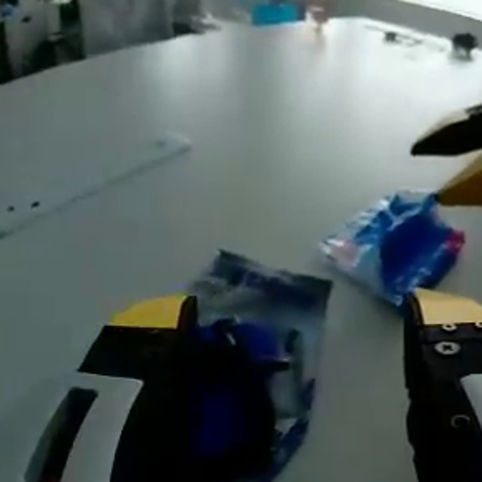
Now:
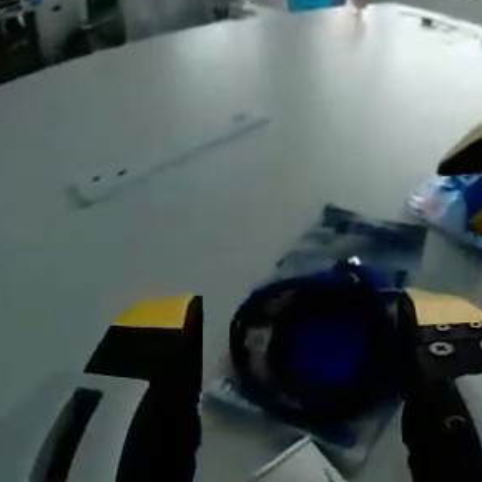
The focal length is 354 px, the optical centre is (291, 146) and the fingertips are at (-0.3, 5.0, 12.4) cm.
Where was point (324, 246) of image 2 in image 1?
[213, 298]
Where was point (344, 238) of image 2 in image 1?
[235, 290]
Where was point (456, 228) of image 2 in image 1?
[370, 278]
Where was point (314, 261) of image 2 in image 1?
[202, 314]
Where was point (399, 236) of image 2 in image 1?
[297, 289]
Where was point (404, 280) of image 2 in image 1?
[296, 341]
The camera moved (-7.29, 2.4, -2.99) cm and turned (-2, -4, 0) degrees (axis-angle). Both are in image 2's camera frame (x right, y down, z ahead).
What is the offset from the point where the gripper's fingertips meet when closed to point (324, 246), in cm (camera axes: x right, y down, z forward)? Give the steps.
In image 1: (213, 298)
Lens distortion: too large to triangulate
Depth ≈ 29.7 cm
Right of the camera ≈ 2.9 cm
Down from the camera ≈ 8.7 cm
Offset = (right, down, depth) - fingertips = (2.9, 8.7, 29.7) - (-0.3, 5.0, 12.4) = (3.2, 3.7, 17.3) cm
Between the fingers? no
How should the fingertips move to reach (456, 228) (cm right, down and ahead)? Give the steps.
In image 1: (370, 278)
Lens distortion: too large to triangulate
Depth ≈ 31.0 cm
Right of the camera ≈ 16.0 cm
Down from the camera ≈ 8.0 cm
Offset = (right, down, depth) - fingertips = (16.0, 8.0, 31.0) - (-0.3, 5.0, 12.4) = (16.3, 3.0, 18.6) cm
Between the fingers? no
